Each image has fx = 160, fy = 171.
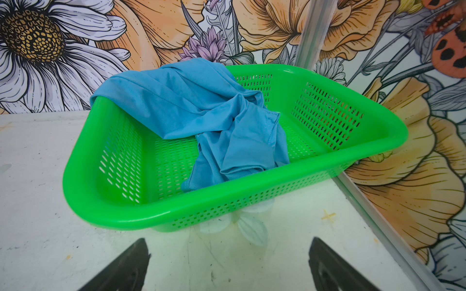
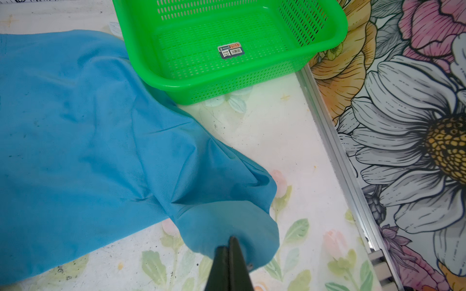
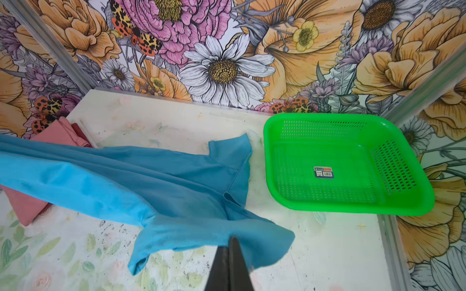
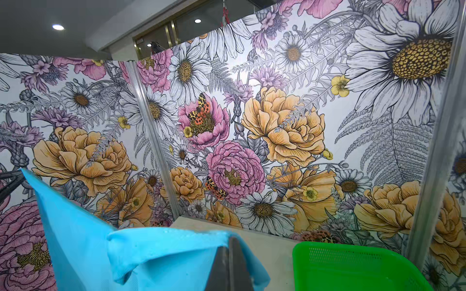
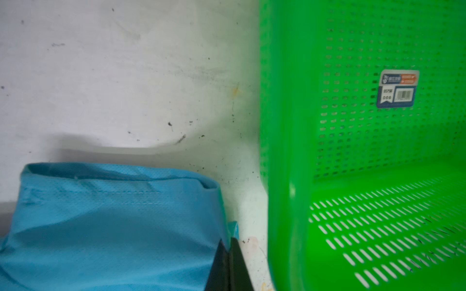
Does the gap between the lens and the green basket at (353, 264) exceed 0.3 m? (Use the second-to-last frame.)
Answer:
Yes
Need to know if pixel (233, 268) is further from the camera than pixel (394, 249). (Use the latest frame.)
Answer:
No
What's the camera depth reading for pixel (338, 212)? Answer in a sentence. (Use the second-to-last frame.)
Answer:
I'd estimate 0.691 m.
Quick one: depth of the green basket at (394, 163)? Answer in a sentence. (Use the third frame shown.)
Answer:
It's about 0.443 m away.
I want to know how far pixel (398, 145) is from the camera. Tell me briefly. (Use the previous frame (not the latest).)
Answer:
Depth: 0.529 m.
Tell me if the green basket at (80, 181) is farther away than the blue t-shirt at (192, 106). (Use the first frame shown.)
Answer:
No
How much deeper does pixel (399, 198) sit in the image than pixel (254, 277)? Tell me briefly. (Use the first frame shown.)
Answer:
Close to 0.083 m.
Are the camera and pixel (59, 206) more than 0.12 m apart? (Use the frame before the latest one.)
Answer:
Yes
